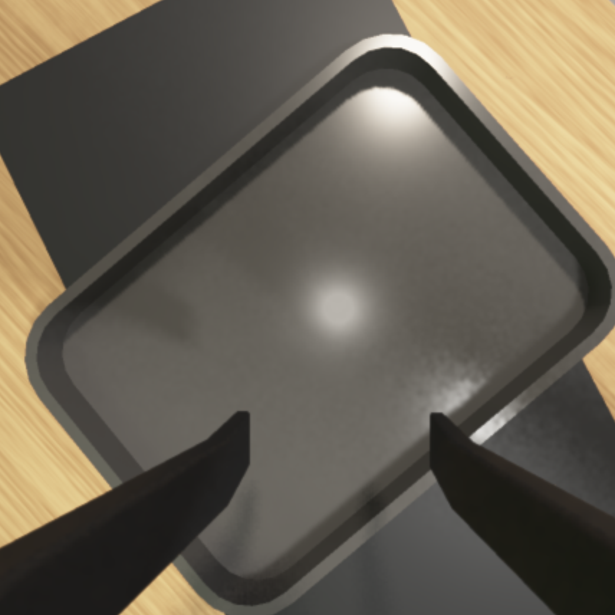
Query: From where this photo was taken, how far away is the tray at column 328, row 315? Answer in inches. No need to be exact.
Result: It's roughly 10 inches from the lens.
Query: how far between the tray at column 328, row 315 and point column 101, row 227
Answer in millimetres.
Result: Around 149 millimetres.
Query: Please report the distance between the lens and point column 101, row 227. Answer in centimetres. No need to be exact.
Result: It's roughly 26 centimetres from the lens.
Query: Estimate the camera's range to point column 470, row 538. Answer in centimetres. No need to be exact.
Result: I'd estimate 24 centimetres.
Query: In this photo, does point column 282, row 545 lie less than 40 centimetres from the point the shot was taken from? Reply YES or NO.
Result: YES
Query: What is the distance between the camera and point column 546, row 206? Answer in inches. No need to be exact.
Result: Roughly 9 inches.
